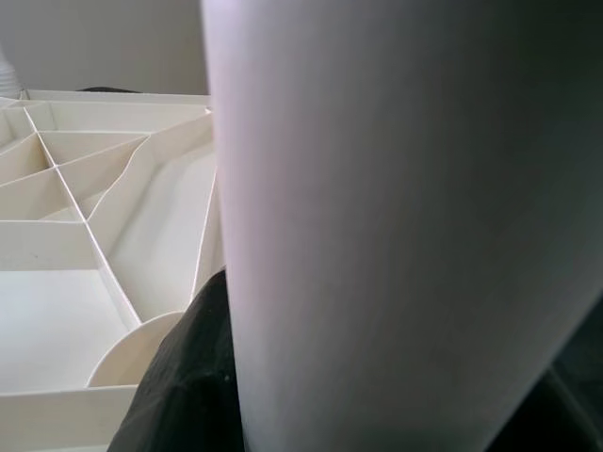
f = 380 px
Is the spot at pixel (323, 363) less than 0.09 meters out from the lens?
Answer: Yep
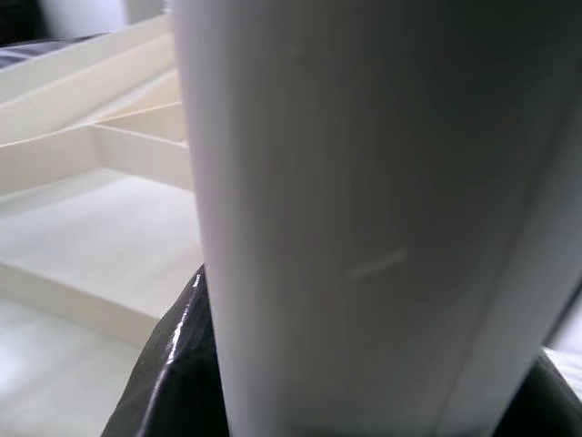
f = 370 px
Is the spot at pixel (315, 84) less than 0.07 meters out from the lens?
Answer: Yep
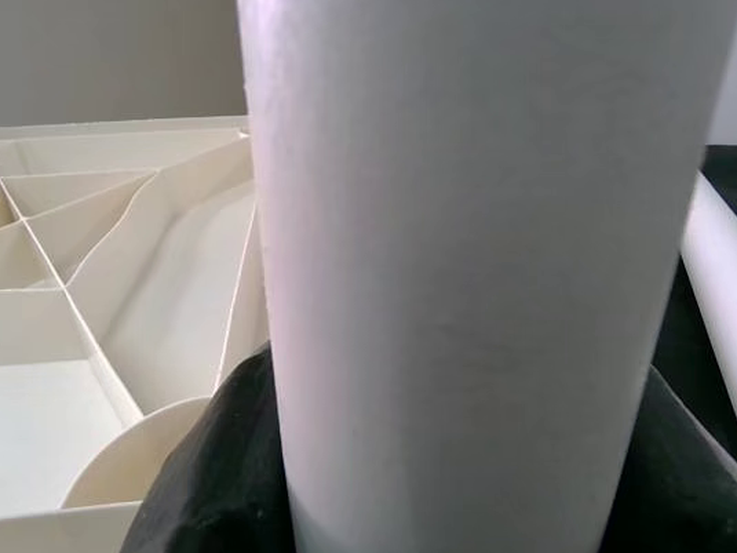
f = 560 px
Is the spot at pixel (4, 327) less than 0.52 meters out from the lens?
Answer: Yep
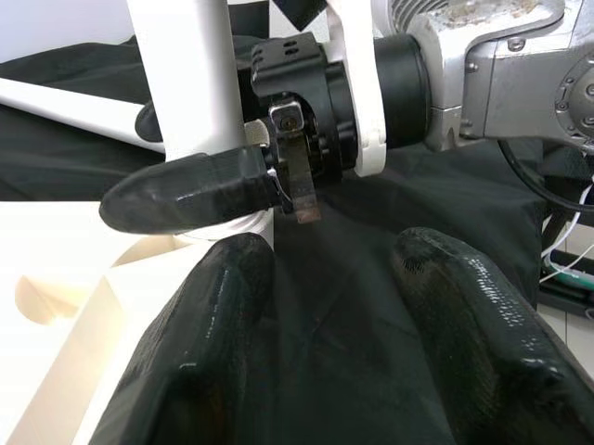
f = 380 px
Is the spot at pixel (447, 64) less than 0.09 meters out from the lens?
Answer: Nope
